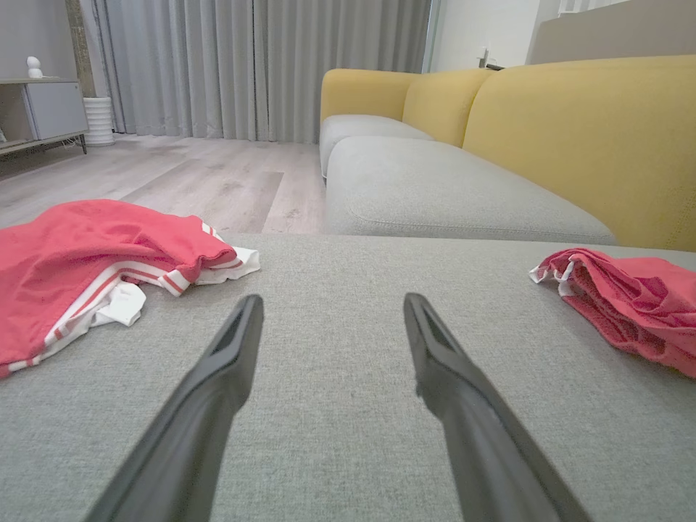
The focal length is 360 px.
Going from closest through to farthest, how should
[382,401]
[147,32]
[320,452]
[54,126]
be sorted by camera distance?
[320,452]
[382,401]
[54,126]
[147,32]

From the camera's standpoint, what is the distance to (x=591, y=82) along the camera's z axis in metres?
0.919

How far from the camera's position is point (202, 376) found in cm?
7.1

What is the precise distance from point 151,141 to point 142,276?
3.478 m

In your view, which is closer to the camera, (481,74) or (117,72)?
(481,74)

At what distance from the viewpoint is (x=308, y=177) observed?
7.591 ft

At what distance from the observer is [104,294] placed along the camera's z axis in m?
0.264

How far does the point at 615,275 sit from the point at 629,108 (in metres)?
0.747

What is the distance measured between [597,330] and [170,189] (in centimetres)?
201.1

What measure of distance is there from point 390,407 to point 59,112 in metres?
2.937

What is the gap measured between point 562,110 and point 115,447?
3.993 ft

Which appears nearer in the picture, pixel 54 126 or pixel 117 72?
pixel 54 126

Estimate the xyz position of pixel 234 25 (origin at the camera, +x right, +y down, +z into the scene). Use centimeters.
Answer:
(-102.7, -213.3, 319.6)

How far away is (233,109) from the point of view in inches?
136.87

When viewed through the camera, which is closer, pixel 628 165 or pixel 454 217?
pixel 454 217

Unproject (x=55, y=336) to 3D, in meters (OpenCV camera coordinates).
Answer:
(-0.196, 0.050, 0.221)

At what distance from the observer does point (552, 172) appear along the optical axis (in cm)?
101.8

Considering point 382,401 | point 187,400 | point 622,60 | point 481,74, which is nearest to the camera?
point 187,400

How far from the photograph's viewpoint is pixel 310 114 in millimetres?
3570

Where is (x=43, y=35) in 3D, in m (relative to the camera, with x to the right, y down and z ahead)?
(-2.204, -1.644, 2.419)

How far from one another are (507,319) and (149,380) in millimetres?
267

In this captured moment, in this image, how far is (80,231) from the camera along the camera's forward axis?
0.294 metres

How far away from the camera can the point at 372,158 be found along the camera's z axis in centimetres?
104.0
